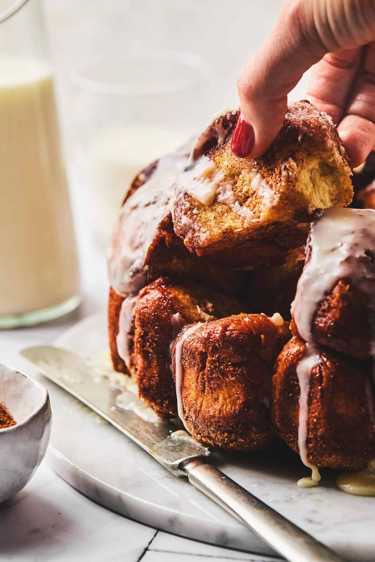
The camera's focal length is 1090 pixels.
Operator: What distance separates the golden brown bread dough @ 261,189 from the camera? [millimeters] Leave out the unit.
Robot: 349
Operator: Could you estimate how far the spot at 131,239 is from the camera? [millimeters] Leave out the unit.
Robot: 407
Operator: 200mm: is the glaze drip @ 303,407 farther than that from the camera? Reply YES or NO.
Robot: YES
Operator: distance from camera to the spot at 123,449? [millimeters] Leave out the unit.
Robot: 379
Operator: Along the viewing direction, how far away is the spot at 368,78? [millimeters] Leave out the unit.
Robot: 416
